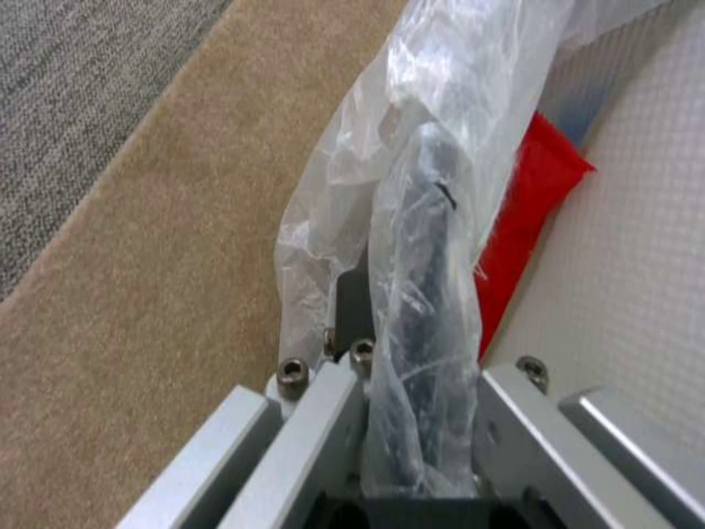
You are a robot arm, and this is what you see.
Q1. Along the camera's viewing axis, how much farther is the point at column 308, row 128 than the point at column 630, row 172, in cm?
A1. 27.2 centimeters

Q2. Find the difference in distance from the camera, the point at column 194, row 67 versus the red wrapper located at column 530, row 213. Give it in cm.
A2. 22.2 centimeters

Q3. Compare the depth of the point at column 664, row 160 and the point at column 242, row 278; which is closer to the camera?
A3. The point at column 664, row 160

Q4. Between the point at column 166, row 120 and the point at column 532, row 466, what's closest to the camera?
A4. The point at column 532, row 466

